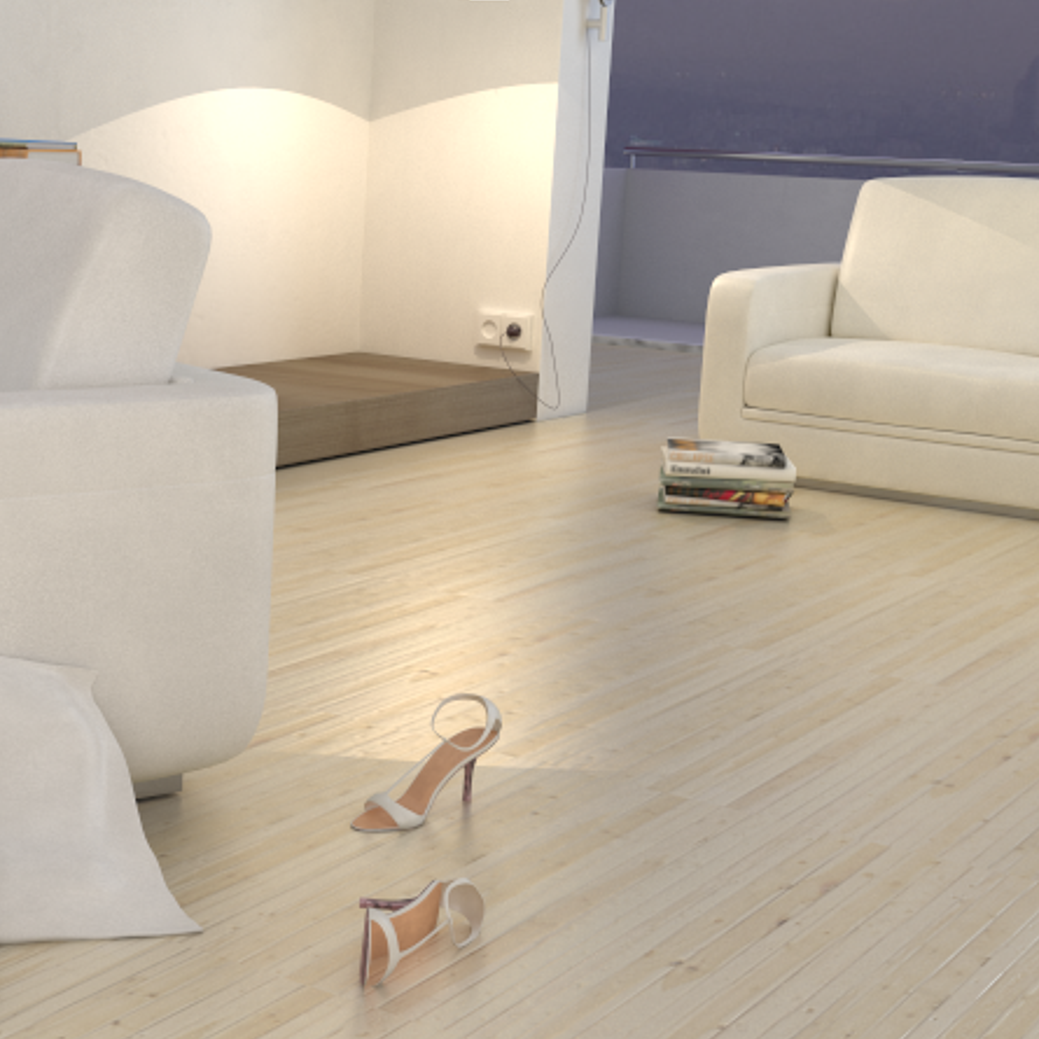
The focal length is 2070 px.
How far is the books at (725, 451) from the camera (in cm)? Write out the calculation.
Edge pixels: (665, 449), (785, 456)
Actual span ≈ 30.9 cm
Span in pixels = √((785 - 665)² + (456 - 449)²) = 120 px
Depth = focal length · actual span / span in pixels = 2070 · 30.9 / 120 = 533.0 cm
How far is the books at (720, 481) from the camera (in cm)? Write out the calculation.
Edge pixels: (661, 479), (795, 479)
Actual span ≈ 34.2 cm
Span in pixels = 795 - 661 = 134 px
Depth = focal length · actual span / span in pixels = 2070 · 34.2 / 134 = 528.3 cm
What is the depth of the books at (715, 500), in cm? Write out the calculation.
Edge pixels: (658, 498), (788, 506)
Actual span ≈ 33.3 cm
Span in pixels = √((788 - 658)² + (506 - 498)²) = 130 px
Depth = focal length · actual span / span in pixels = 2070 · 33.3 / 130 = 530.2 cm
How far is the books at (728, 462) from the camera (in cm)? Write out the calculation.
Edge pixels: (662, 459), (795, 470)
Actual span ≈ 34.2 cm
Span in pixels = √((795 - 662)² + (470 - 459)²) = 133 px
Depth = focal length · actual span / span in pixels = 2070 · 34.2 / 133 = 532.3 cm
